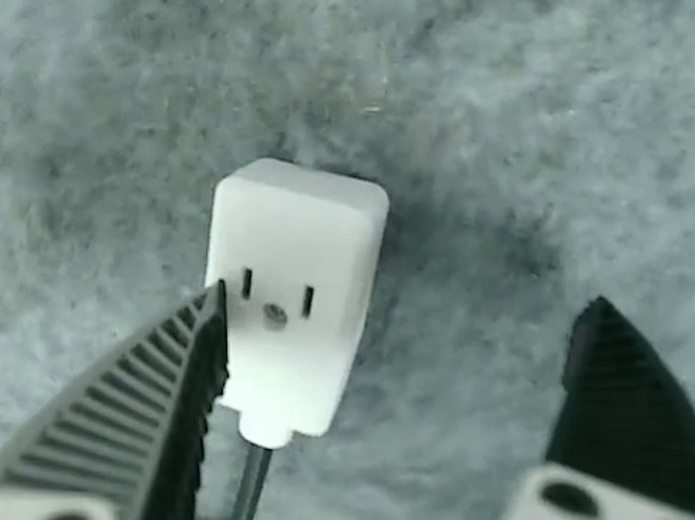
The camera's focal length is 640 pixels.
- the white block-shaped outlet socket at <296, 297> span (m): 0.060
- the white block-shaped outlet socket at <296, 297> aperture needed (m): 0.028
